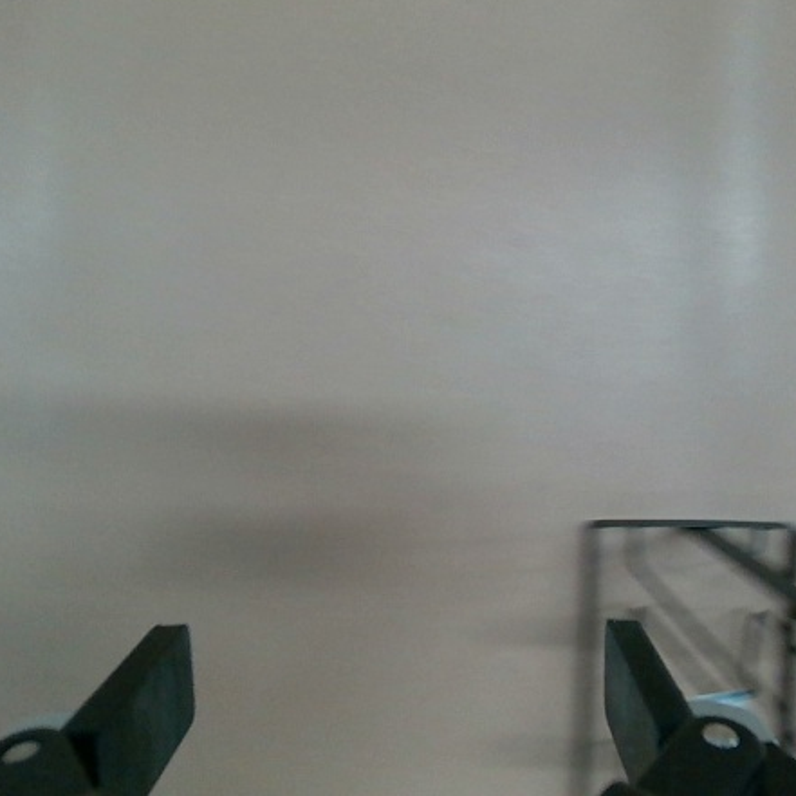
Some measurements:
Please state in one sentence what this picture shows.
The picture shows a pale, glossy surface viewed from a gripper-mounted camera, with two dark gripper fingers at the bottom and a dark frame-like object at the lower right.

What's the approach distance from the fingertips to the holder seen at (730, 623) in centimeters?
26.2cm.

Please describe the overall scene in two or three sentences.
A plain, light greyish-beige surface with soft reflections and faint shadows fills most of the view. Two dark gripper fingers enter from the lower corners, and a dark, open frame made of thin bars stands at the lower right, partly hidden by the right finger. The image is somewhat blurred.

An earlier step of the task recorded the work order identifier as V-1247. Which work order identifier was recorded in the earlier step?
V-1247

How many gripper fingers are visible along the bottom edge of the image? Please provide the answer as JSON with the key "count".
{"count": 2}

